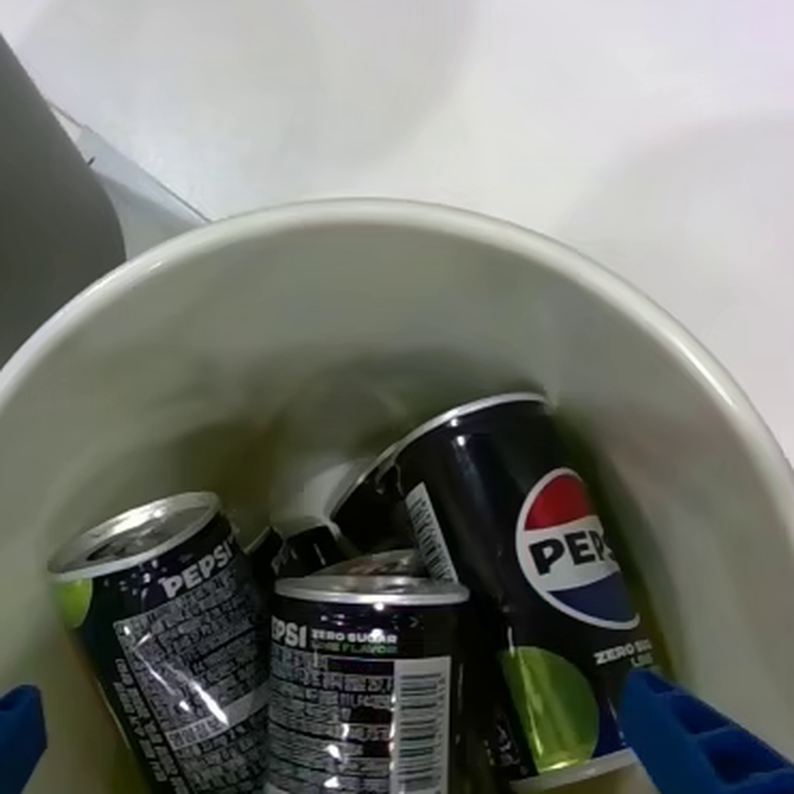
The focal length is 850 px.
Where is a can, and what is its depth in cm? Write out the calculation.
Pixel: (362, 792)
Edges: (266, 780), (459, 790)
Span in the image = √((459 − 266)² + (790 − 780)²) = 193 px
Physical span ≈ 4.9 cm
Depth = focal length × physical span ÷ span in the image = 850 × 4.9 ÷ 193 = 21.6 cm
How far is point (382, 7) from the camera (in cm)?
45.3
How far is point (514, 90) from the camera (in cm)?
43.9
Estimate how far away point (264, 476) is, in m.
0.356
